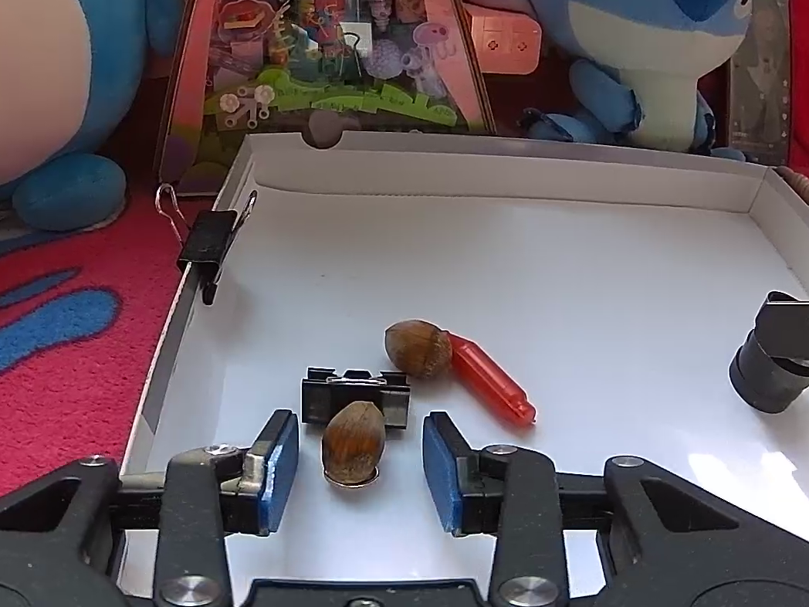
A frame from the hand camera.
width (the brown hazelnut seen at x=352, y=447) (cm)	1.8
proximity winner the white cardboard tray vs the black binder clip seen at x=211, y=235	black binder clip
the brown hazelnut seen at x=352, y=447 z distance from camera (cm)	15.7
